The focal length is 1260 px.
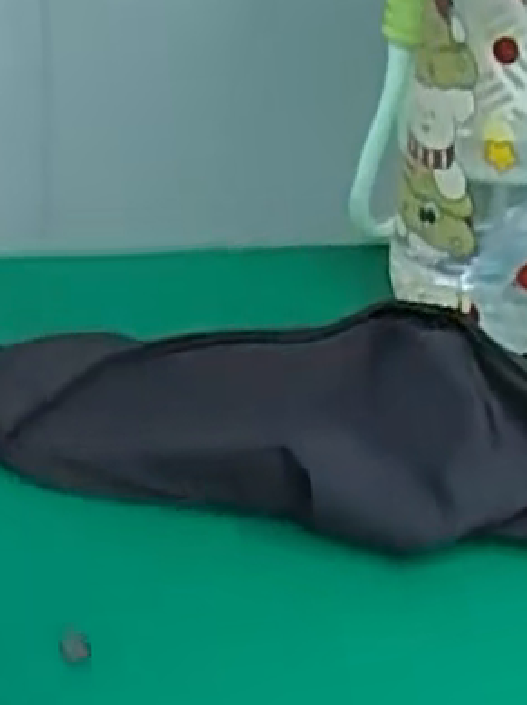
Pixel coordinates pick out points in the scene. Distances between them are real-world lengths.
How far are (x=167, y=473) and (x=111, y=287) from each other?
4.76 inches

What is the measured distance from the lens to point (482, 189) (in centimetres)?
38.0

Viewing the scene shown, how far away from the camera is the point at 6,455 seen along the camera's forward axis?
0.320 metres

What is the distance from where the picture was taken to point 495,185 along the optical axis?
378 millimetres

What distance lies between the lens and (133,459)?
12.28 inches

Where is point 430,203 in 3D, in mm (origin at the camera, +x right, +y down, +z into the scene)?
(48, -42, 362)

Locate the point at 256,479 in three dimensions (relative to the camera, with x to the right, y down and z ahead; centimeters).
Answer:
(-0.2, 3.1, 30.5)

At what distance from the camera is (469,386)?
1.057ft

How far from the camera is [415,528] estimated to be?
298 mm

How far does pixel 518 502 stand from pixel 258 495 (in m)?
0.064

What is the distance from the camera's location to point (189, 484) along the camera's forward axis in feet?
1.021

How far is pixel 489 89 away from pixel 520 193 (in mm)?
34

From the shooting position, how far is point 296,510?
0.991 feet

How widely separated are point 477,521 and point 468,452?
1.8 cm

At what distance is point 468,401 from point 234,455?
0.063 meters

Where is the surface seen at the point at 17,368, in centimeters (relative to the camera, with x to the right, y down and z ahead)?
(-6.9, 0.5, 35.1)

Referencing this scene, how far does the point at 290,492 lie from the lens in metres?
0.301
